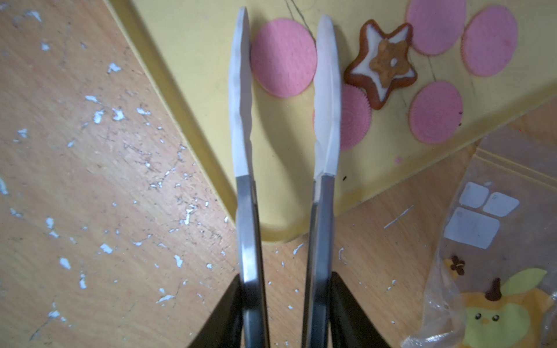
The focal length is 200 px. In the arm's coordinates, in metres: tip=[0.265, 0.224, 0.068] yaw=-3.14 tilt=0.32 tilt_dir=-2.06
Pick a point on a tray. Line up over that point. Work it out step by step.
Tray: at (195, 60)
Where the gripper would land: (272, 230)
Offset right in the picture ≈ -0.048 m
Offset up in the picture ≈ 0.109 m
Picture right, in the arm's axes = (cos(yaw), sin(yaw)) = (cos(-3.14), sin(-3.14)) = (-1.000, -0.002)
Picture up, in the arm's axes = (-sin(yaw), cos(yaw)) = (0.002, -1.000)
Move = offset right · picture right + offset up · picture up = -0.048 · (-1.000, -0.002) + 0.109 · (0.002, -1.000) = (0.048, -0.109) m
New position = tip + move = (0.265, 0.224) + (0.048, -0.109) = (0.313, 0.115) m
Distance to move = √(0.048² + (-0.109)²) = 0.119 m
Lined up before the move (within 0.02 m)? 0.119 ≥ 0.02, so no
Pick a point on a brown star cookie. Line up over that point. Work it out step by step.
Brown star cookie: at (383, 63)
Where the gripper would land: (272, 230)
Offset right in the picture ≈ 0.068 m
Offset up in the picture ≈ 0.108 m
Picture right, in the arm's axes = (cos(yaw), sin(yaw)) = (cos(-3.14), sin(-3.14)) = (-1.000, -0.002)
Picture up, in the arm's axes = (-sin(yaw), cos(yaw)) = (0.002, -1.000)
Move = offset right · picture right + offset up · picture up = 0.068 · (-1.000, -0.002) + 0.108 · (0.002, -1.000) = (-0.068, -0.108) m
New position = tip + move = (0.265, 0.224) + (-0.068, -0.108) = (0.197, 0.116) m
Distance to move = √((-0.068)² + (-0.108)²) = 0.128 m
Lined up before the move (within 0.02 m)? 0.128 ≥ 0.02, so no
